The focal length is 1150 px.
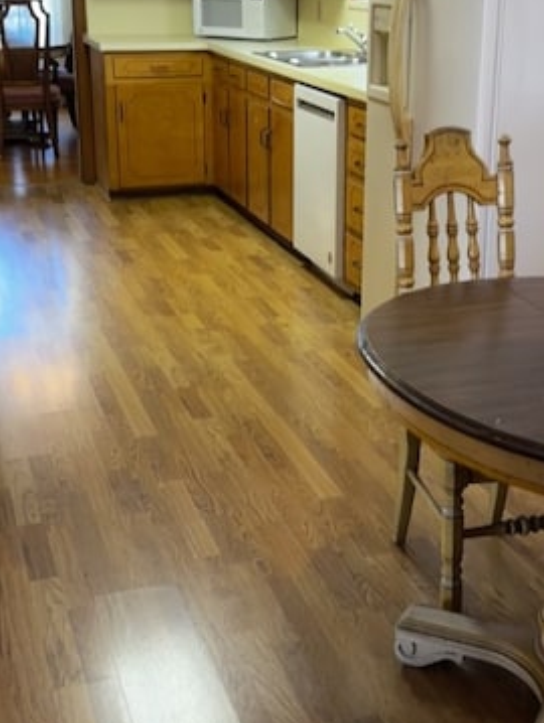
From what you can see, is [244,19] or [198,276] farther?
[244,19]

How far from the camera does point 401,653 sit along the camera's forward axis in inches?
97.0

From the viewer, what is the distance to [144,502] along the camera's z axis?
3.23 metres

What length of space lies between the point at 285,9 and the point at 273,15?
0.18m

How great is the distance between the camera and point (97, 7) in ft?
23.6

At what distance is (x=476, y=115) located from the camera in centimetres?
343

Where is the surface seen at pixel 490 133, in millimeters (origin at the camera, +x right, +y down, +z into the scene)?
(669, -697, 3441)

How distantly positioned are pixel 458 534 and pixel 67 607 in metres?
0.92

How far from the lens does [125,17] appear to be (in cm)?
726

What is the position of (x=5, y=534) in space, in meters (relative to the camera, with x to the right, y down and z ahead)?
(-0.70, 0.45, 3.06)

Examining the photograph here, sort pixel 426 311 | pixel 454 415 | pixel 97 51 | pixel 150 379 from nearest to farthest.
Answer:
pixel 454 415 → pixel 426 311 → pixel 150 379 → pixel 97 51

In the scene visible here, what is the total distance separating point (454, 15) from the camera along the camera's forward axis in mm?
3476

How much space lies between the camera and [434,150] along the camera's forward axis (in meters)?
2.77

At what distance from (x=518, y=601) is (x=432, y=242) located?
0.88 m

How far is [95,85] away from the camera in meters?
7.04

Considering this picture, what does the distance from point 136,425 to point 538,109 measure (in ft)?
5.31

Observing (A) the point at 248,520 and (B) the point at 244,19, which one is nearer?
(A) the point at 248,520

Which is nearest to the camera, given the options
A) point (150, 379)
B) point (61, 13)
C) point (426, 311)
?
point (426, 311)

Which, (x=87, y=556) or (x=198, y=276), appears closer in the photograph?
(x=87, y=556)

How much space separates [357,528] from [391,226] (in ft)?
4.72

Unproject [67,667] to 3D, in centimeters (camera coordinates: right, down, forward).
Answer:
(-43, 65, 250)

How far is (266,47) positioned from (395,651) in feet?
15.9

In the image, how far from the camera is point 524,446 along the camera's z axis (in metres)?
1.74
